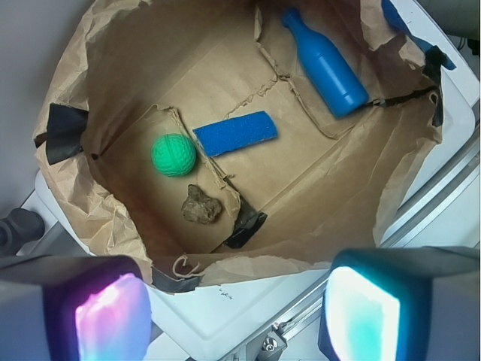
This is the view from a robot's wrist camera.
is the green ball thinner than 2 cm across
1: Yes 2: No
2
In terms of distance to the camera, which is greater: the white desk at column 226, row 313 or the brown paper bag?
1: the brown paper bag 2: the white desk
2
